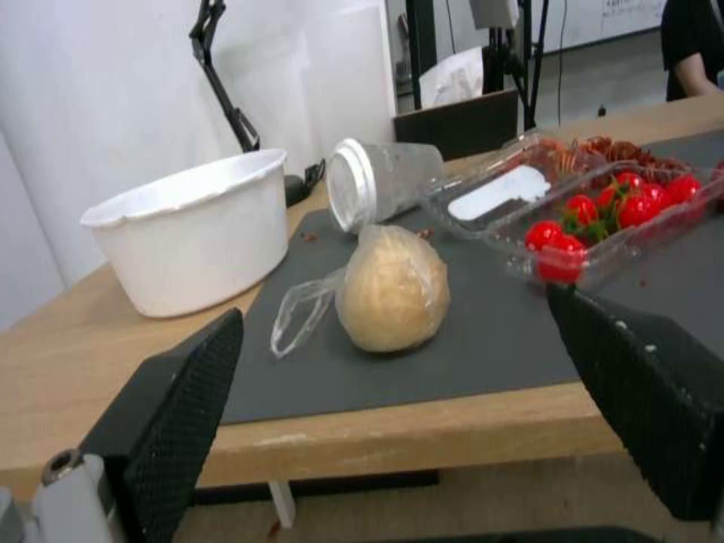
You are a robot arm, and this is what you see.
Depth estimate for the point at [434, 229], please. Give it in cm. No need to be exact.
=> 43 centimetres
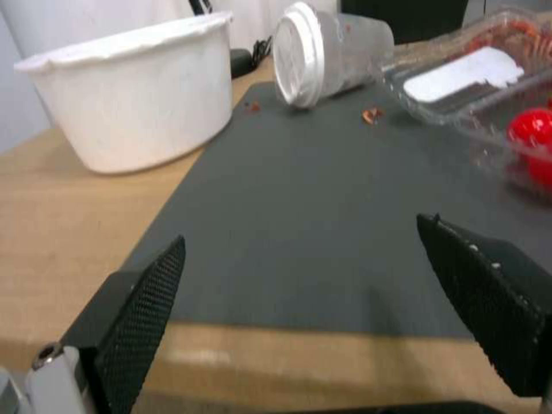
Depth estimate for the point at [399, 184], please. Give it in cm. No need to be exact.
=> 21 centimetres
